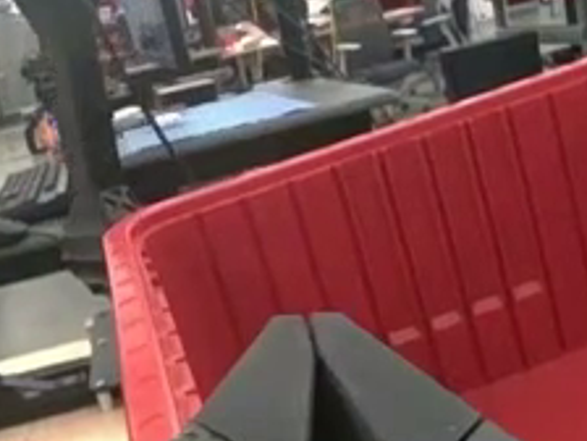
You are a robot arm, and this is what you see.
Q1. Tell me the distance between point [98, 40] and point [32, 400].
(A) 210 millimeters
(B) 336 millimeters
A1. B

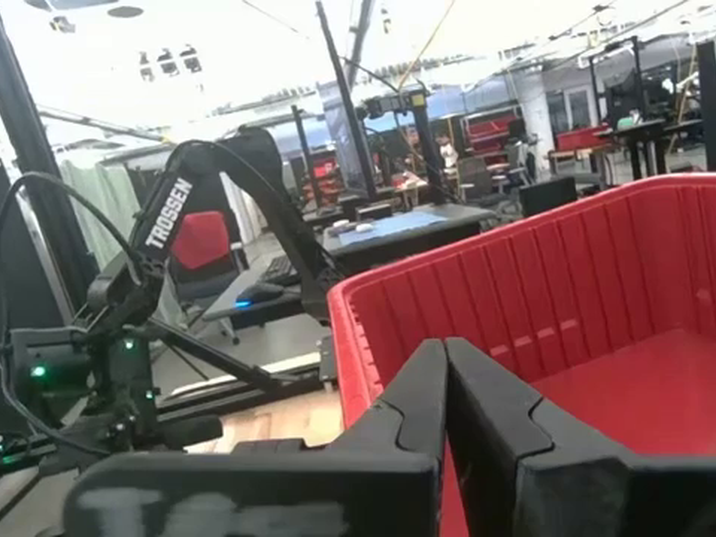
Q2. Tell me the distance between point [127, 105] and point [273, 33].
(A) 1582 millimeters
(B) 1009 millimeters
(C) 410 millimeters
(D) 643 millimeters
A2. A

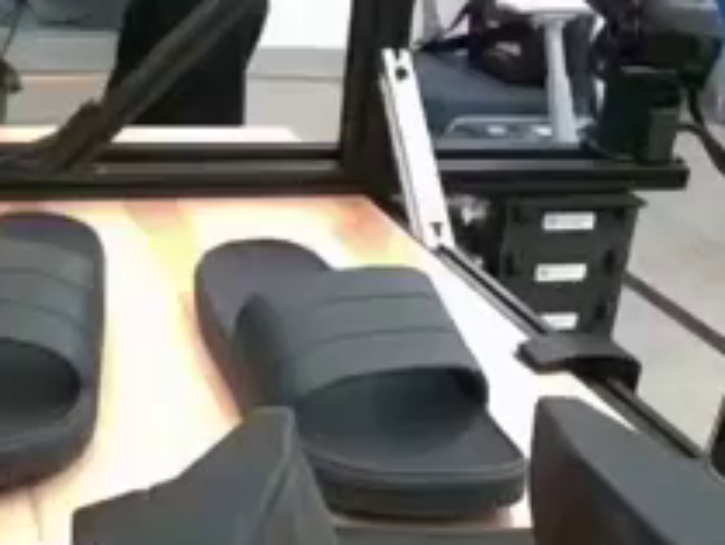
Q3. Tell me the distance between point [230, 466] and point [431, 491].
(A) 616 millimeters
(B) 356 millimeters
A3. B

